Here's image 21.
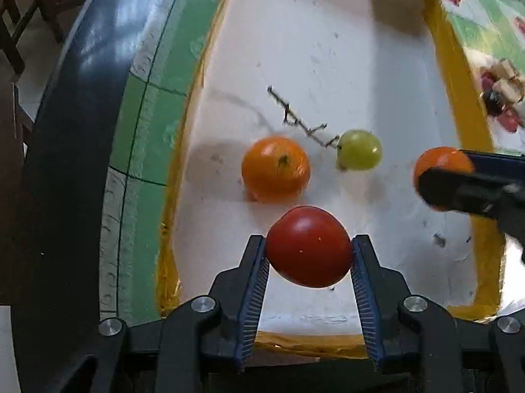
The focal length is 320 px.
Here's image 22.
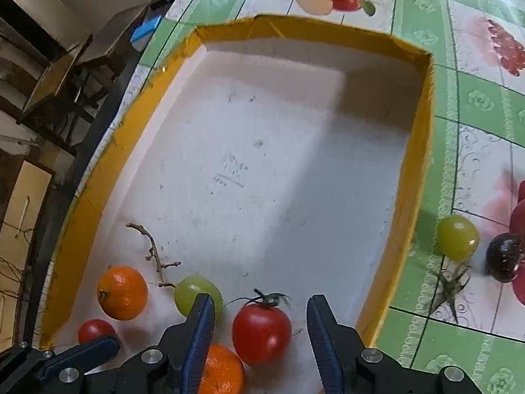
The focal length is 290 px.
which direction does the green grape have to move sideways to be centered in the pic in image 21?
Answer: left
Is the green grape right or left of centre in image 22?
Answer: right
